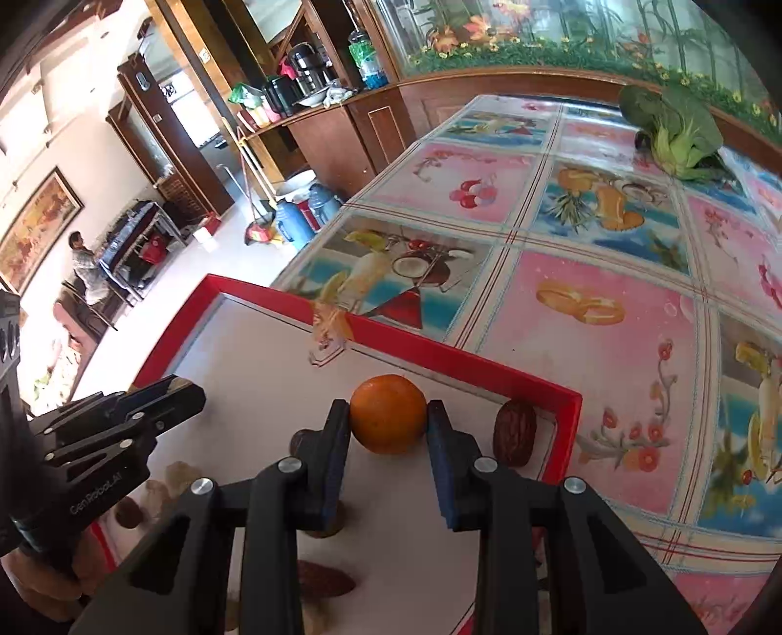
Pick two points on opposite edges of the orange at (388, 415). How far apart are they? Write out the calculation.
True span ≈ 3.1 cm
Opposite edges: (388, 374), (388, 454)
Apparent span = 454 − 374 = 80 px
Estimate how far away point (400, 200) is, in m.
0.242
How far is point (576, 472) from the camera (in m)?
0.097
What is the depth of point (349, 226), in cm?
23.5
